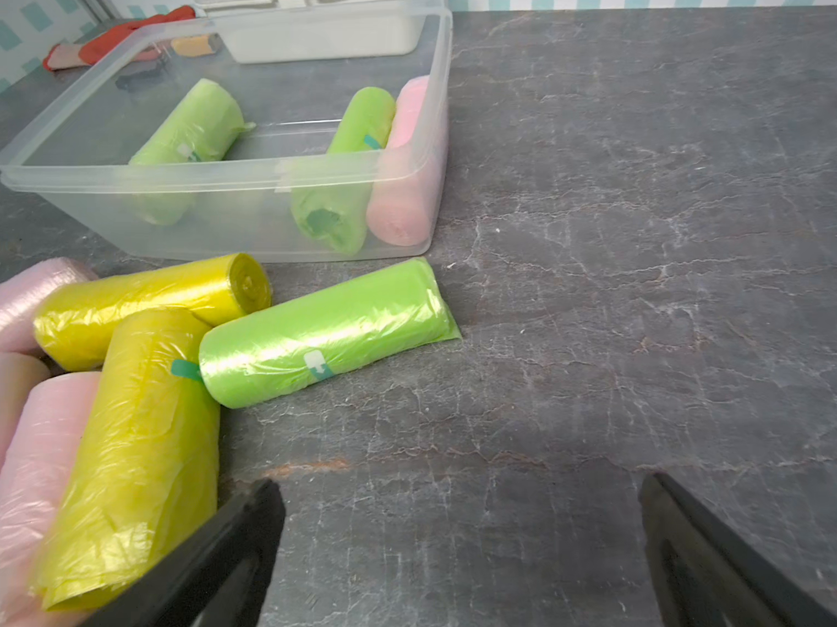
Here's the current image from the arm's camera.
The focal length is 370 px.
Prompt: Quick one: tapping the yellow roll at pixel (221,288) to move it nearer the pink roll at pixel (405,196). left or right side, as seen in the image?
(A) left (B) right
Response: (A)

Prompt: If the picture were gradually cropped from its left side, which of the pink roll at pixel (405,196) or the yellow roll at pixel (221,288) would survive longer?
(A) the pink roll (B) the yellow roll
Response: (A)

